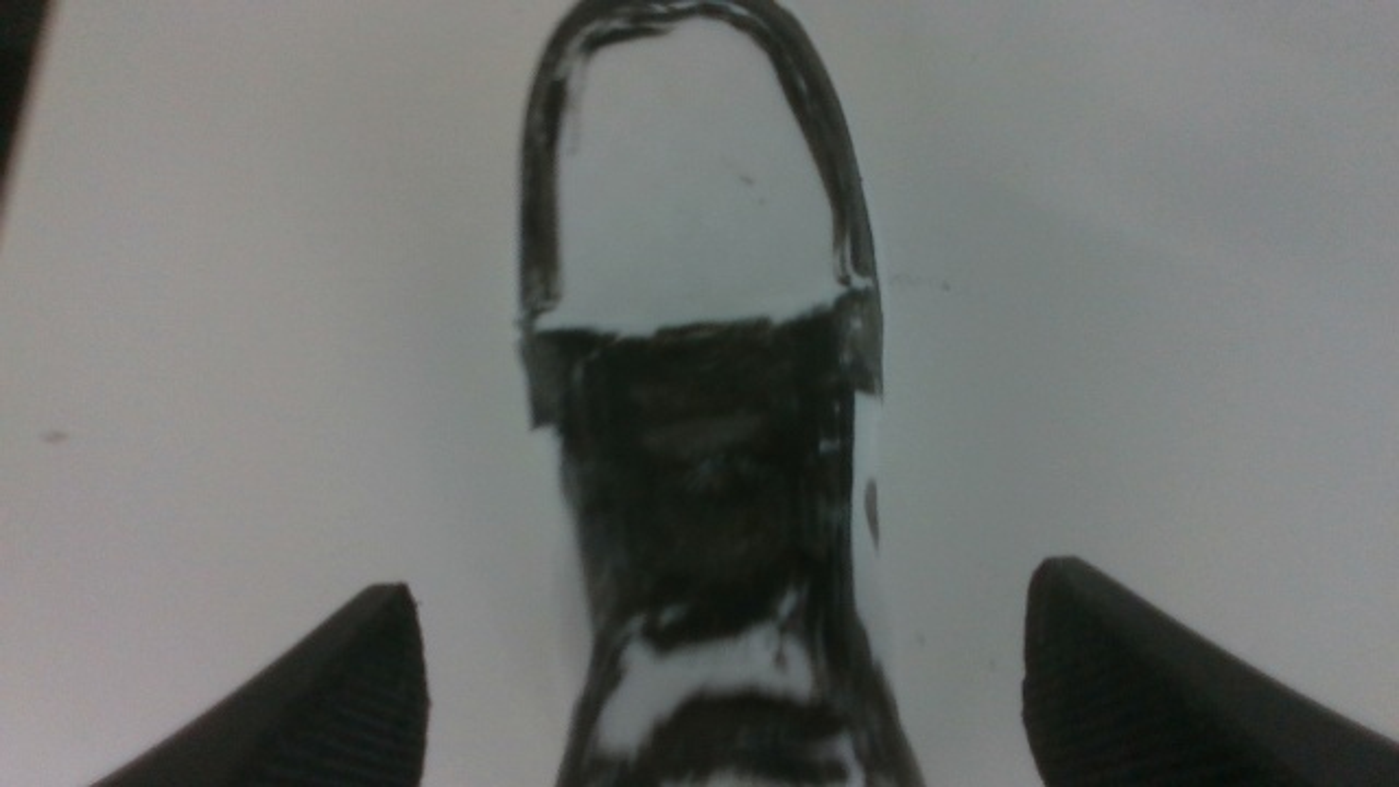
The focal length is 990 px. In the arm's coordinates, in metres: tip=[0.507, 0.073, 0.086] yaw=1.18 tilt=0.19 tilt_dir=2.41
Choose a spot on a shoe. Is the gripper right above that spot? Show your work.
Shoe: pixel (700, 416)
Going straight down, the gripper lands at: (725, 622)
Gap right in the image ≈ -0.002 m
Gap up in the image ≈ 0.026 m
Image right, in the arm's axes = (cos(yaw), sin(yaw)) = (cos(1.18), sin(1.18)) = (0.381, 0.925)
Image up, in the arm's axes = (-sin(yaw), cos(yaw)) = (-0.925, 0.381)
Move = gap right · image right + gap up · image up = -0.002 · (0.381, 0.925) + 0.026 · (-0.925, 0.381) = (-0.025, 0.008) m
Target = tip + move = (0.507, 0.073) + (-0.025, 0.008) = (0.482, 0.081) m
Length of the move = √((-0.025)² + 0.008²) = 0.026 m
Lined up (within 0.02 m)? 0.026 ≥ 0.02, so no
